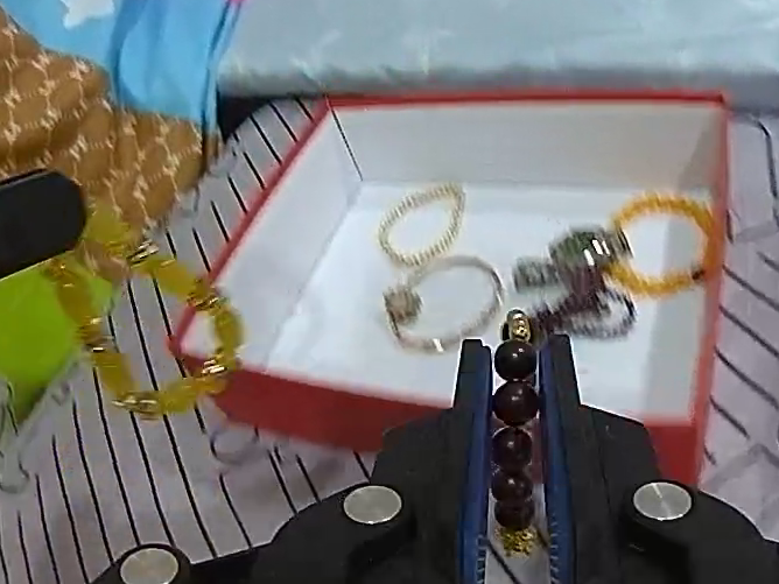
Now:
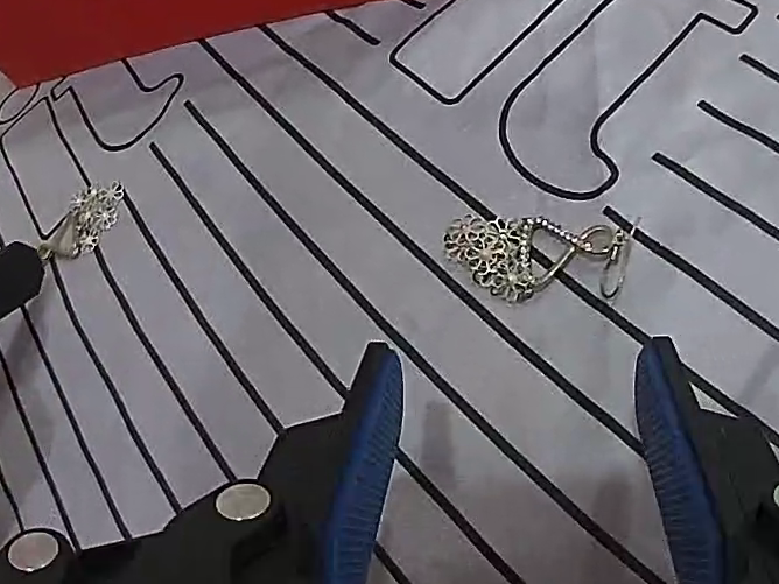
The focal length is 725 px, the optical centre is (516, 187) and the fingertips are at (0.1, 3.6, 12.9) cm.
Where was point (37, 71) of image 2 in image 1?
[257, 419]
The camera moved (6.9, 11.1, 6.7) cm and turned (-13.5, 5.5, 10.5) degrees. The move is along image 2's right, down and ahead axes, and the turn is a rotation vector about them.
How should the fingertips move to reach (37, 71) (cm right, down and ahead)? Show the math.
In image 1: (257, 419)
Lens distortion: too large to triangulate
Estimated depth ≈ 25.8 cm
Right of the camera ≈ -20.5 cm
Down from the camera ≈ -4.9 cm
Offset = (right, down, depth) - fingertips = (-20.5, -4.9, 25.8) - (0.1, 3.6, 12.9) = (-20.6, -8.5, 12.9) cm
Is that point where the fingertips would close? no
